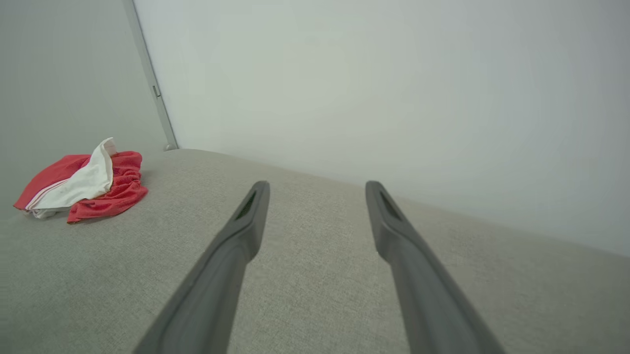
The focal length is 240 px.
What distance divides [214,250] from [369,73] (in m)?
0.530

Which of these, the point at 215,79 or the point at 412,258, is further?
the point at 215,79

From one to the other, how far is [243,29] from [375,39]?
348 millimetres

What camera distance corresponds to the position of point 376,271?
0.913ft

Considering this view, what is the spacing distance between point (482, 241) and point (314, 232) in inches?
9.25

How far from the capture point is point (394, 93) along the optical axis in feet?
1.683

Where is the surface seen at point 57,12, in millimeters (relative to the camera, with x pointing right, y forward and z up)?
(-692, 595, 441)

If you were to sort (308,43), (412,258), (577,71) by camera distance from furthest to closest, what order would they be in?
(308,43) > (577,71) > (412,258)

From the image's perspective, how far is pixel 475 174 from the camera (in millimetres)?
503

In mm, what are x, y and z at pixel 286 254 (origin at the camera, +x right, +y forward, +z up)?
(-33, 299, -101)

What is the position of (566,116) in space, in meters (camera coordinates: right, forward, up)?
(0.442, 0.394, 0.101)

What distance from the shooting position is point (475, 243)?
32.3 cm

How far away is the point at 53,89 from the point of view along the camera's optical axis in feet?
2.061

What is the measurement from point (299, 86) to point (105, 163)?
43.7 cm

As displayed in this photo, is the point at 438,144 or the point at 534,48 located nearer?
the point at 534,48

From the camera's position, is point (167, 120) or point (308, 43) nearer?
point (308, 43)

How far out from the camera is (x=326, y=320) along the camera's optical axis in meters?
0.229

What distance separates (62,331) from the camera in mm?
226

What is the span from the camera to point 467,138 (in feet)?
1.582

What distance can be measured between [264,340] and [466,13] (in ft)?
1.857

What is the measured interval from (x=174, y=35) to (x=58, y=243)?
26.53 inches

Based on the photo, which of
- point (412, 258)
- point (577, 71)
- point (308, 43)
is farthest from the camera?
point (308, 43)

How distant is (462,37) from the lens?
0.420m
